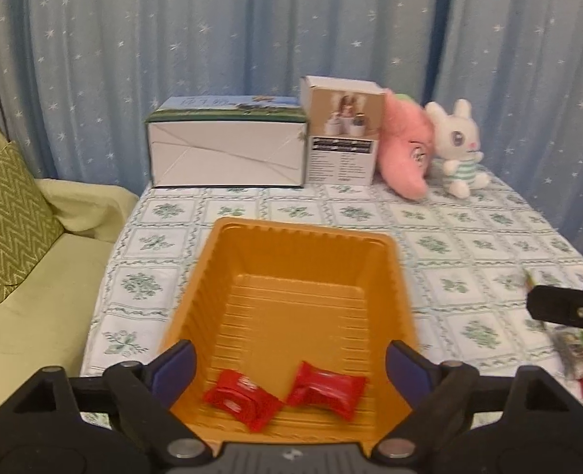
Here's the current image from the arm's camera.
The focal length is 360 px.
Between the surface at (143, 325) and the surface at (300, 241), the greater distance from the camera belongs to the surface at (300, 241).
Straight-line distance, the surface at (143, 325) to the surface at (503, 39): 932mm.
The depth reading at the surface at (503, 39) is 657mm.
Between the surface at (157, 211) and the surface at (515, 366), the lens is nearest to the surface at (515, 366).
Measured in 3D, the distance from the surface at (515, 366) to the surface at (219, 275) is 357mm.
